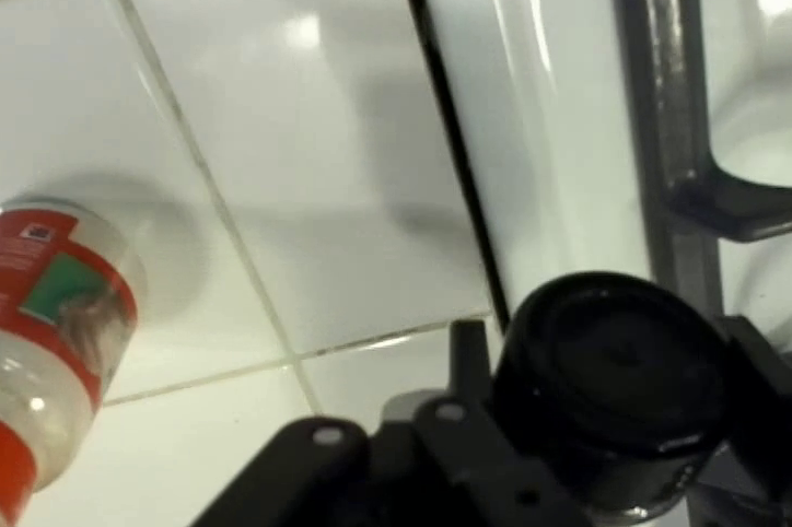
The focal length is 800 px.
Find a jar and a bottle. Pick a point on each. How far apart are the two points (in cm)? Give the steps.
Jar: pixel (617, 356), depth ≈ 15.3 cm
Bottle: pixel (0, 307), depth ≈ 16.1 cm
Gap in the image plane ≈ 12.2 cm
Depth gap = 16.1 − 15.3 = 0.8 cm
Straight-line distance = √(gap in the image plane² + depth gap²) = √(12.2² + 0.8²) = 12.2 cm
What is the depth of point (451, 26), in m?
0.183
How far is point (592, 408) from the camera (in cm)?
14.4
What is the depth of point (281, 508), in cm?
10.0
